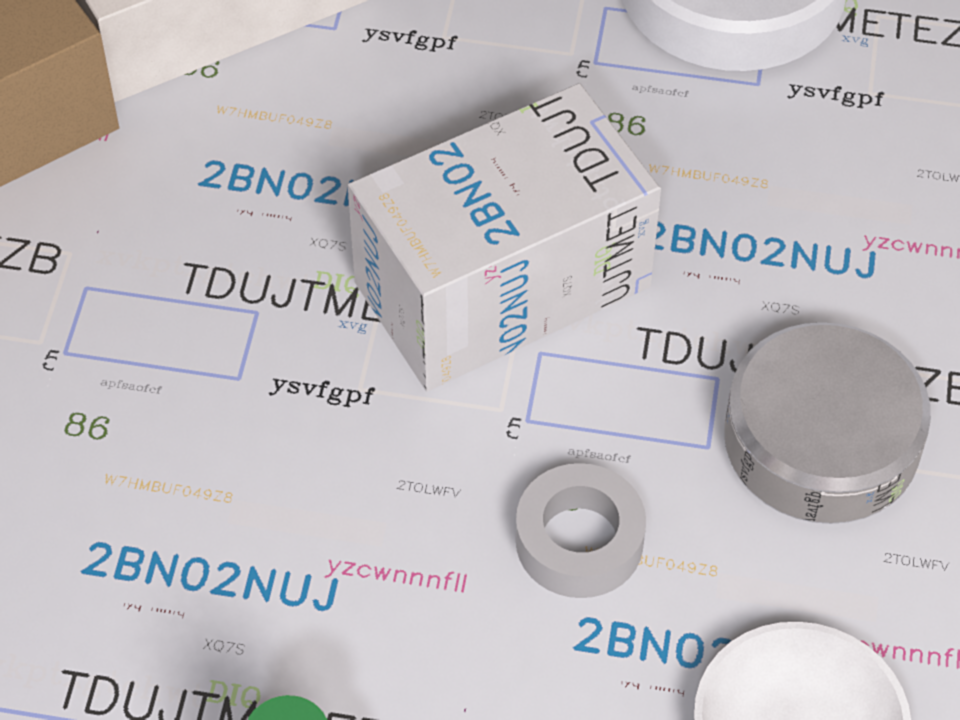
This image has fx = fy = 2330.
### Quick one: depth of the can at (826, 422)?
~98.0 cm

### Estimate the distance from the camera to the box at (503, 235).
~98.4 cm

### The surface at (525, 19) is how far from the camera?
~115.1 cm

